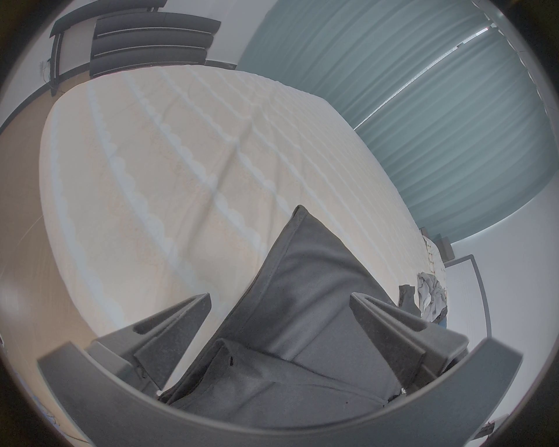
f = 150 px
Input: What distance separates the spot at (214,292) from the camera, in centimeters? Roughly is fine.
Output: 13
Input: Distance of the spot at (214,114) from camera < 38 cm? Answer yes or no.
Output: yes
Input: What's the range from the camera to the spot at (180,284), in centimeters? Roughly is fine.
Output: 11
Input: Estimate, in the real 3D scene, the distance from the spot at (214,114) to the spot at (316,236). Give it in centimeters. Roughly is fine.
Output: 27
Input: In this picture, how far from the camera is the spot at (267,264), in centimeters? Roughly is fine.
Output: 17
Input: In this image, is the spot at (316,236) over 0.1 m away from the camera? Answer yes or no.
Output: yes
